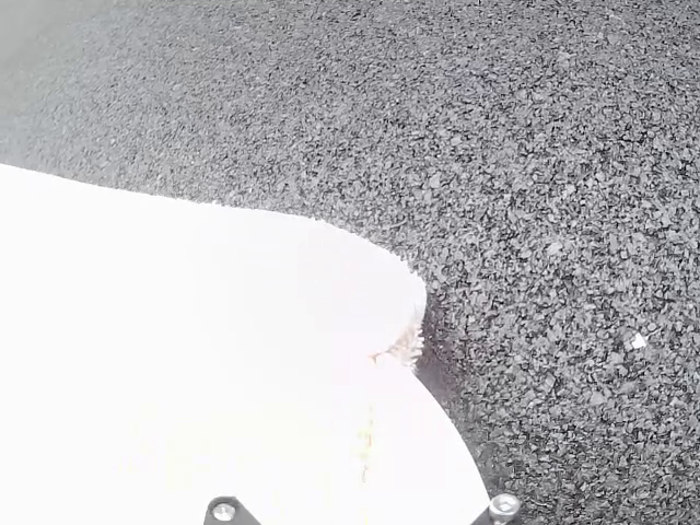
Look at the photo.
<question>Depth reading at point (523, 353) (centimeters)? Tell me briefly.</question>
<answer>Around 11.2 cm.</answer>
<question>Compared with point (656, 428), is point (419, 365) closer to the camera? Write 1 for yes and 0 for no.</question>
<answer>0</answer>
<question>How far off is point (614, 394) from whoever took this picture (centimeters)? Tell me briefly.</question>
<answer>10.1 cm or so.</answer>
